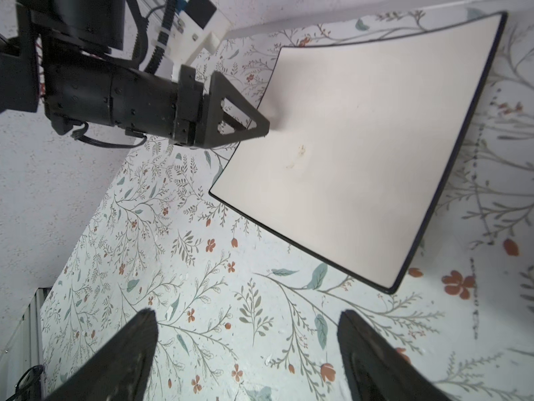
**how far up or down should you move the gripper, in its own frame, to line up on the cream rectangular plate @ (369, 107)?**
The gripper should go 59mm up.

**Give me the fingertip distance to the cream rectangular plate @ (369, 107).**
The fingertips are 223mm from the cream rectangular plate.

